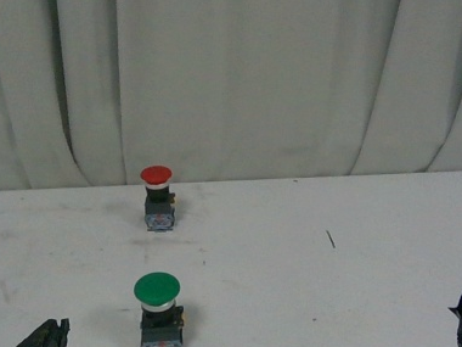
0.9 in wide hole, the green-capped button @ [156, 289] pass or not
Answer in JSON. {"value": false}
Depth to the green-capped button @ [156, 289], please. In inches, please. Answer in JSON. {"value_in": 16.0}
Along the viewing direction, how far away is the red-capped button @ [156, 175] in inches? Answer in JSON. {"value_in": 22.9}
